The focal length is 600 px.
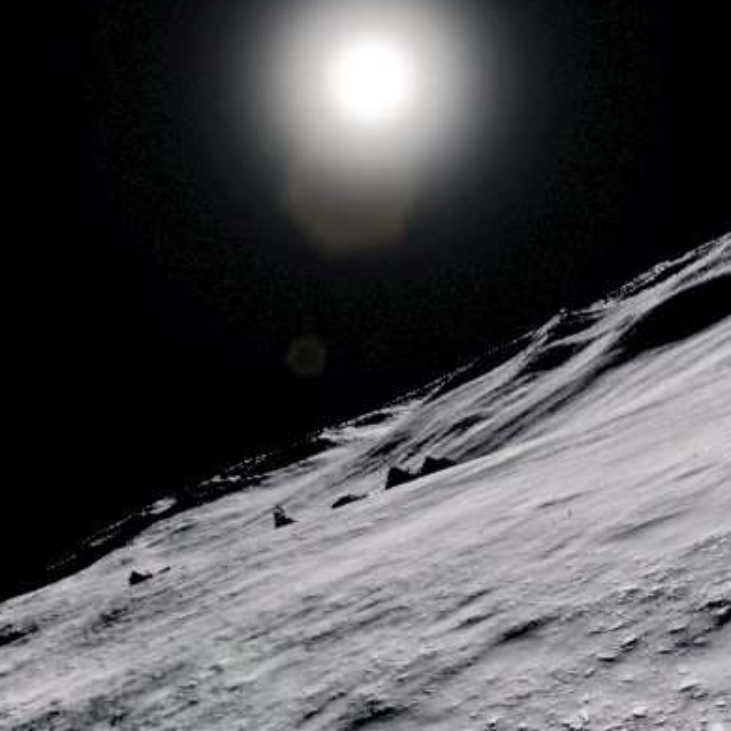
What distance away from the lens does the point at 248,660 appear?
37.0ft

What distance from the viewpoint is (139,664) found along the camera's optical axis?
16977 mm

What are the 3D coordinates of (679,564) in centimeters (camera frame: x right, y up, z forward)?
(298, -199, 608)

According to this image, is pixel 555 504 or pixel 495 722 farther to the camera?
pixel 555 504

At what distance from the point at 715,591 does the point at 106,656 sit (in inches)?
934

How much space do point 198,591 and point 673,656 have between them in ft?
92.4

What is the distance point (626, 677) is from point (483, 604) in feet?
11.2

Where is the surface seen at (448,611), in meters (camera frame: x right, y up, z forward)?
(1.12, -3.54, 8.36)

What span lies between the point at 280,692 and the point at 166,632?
48.6 feet

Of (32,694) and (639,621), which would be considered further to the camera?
(32,694)

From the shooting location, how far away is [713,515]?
698cm

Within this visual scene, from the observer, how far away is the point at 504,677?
551cm

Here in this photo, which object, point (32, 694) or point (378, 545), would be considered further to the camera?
point (32, 694)

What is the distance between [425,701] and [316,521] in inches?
1177

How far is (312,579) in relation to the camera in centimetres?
1718

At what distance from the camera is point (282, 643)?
11.3 m

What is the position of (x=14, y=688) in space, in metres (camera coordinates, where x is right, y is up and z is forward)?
(-16.77, -15.51, 25.16)

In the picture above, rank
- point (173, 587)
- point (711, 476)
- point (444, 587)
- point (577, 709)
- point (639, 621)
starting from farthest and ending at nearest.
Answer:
point (173, 587)
point (444, 587)
point (711, 476)
point (639, 621)
point (577, 709)

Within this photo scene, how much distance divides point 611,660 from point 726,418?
9247 millimetres

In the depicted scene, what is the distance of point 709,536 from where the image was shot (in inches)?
253

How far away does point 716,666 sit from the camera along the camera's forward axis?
166 inches

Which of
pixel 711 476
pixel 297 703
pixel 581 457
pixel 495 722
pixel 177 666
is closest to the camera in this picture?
pixel 495 722

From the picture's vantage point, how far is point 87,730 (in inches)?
471
